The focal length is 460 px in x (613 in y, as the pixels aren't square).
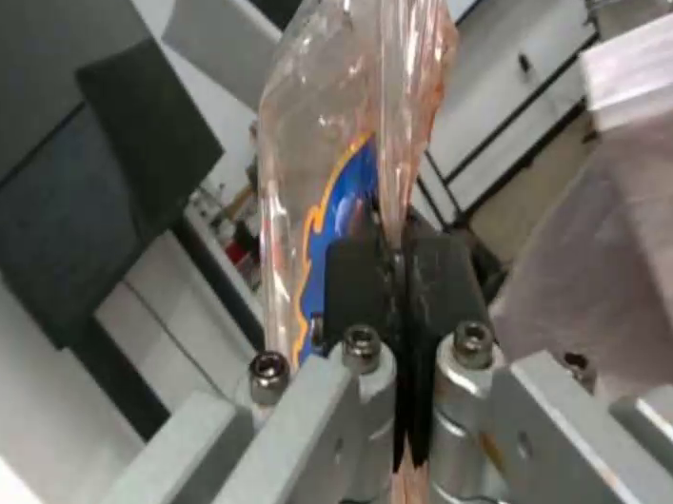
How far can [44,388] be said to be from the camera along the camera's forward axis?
0.771 meters

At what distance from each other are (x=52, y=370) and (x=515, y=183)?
249.1 cm

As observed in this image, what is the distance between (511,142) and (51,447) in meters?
2.617

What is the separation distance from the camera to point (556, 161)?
2.557m

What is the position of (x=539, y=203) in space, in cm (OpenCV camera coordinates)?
(106.2, -19.0, 239.1)

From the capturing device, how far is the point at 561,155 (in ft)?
8.372

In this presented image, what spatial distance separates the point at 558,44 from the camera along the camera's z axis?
2655 mm

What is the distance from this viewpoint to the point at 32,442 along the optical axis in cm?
72.1

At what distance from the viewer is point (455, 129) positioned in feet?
8.982

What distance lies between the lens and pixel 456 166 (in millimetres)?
2798

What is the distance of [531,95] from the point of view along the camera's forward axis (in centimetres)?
271.8

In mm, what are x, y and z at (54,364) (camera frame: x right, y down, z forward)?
(-484, 145, 806)

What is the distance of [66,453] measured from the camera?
29.97 inches

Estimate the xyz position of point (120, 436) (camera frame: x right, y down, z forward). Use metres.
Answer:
(-0.400, 0.257, 0.872)
